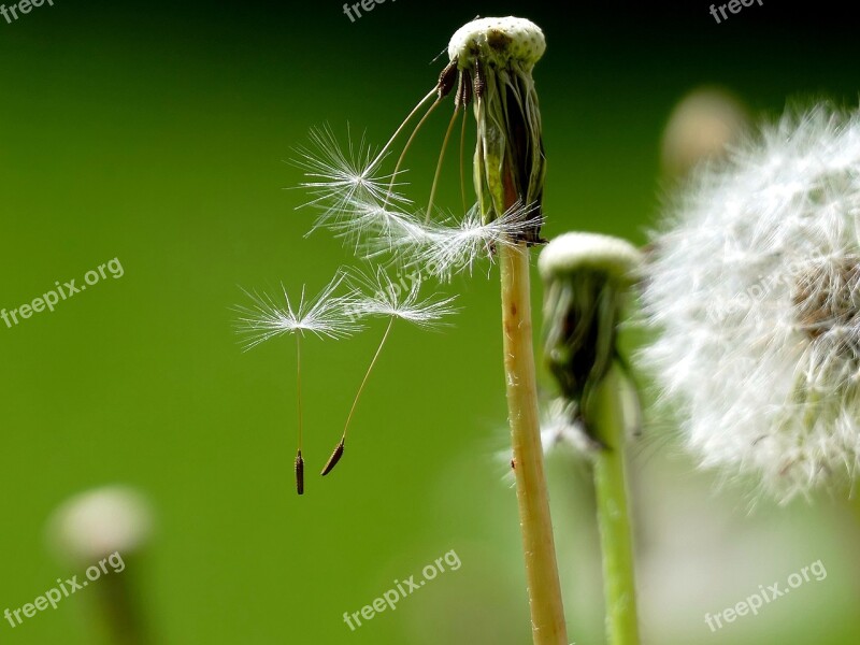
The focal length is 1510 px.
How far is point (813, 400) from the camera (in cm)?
13.4
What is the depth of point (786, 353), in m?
0.14
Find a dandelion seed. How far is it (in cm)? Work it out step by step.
Location: (298, 324)
Edge pixels: (296, 489), (302, 287)
Apparent size = sqrt((302 - 296)^2 + (489 - 287)^2) = 202 px
True size: about 1.6 cm
Distance = focal length * true size / apparent size = 1510 * 1.6 / 202 = 12.0 cm
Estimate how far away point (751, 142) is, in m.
0.15
